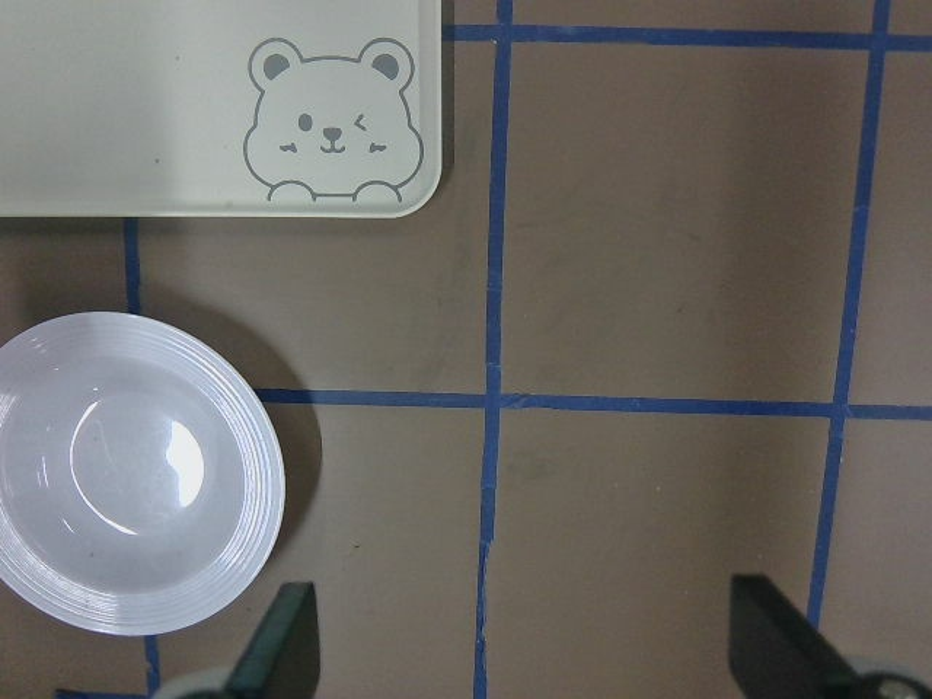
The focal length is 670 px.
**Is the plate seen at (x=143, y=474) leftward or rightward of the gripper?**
left

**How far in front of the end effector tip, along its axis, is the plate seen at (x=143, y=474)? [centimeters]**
31.2 centimeters

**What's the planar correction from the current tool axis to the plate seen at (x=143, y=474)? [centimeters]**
24.3 centimeters to the left, then 5.9 centimeters down

